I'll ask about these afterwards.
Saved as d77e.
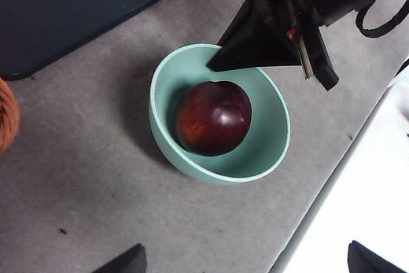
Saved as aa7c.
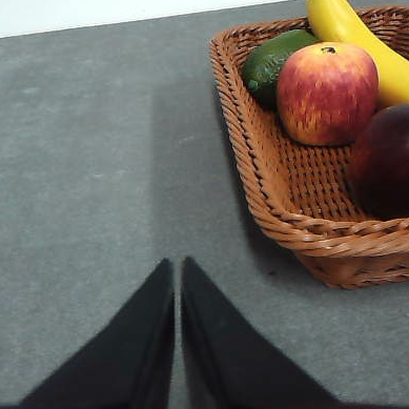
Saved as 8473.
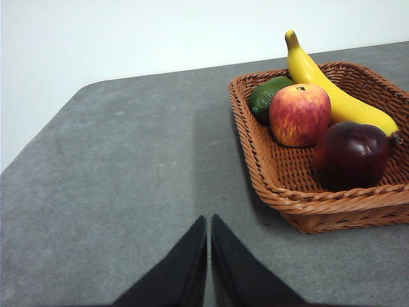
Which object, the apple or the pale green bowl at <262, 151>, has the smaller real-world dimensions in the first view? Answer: The apple.
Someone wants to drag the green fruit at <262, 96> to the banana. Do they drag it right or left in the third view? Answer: Right.
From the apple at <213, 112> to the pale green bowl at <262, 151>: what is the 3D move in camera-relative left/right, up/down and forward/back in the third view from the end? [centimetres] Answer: 4.0 centimeters to the right, 2.8 centimeters down, 4.0 centimeters forward.
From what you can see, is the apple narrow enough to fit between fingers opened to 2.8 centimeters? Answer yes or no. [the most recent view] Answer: No.
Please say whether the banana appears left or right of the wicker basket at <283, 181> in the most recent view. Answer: Right.
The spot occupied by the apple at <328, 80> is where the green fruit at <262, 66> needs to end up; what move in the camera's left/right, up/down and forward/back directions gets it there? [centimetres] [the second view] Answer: 3.2 centimeters to the right, 2.2 centimeters down, 6.7 centimeters back.
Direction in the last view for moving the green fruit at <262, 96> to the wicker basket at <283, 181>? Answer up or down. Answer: Down.
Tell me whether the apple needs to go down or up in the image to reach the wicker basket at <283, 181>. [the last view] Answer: Down.
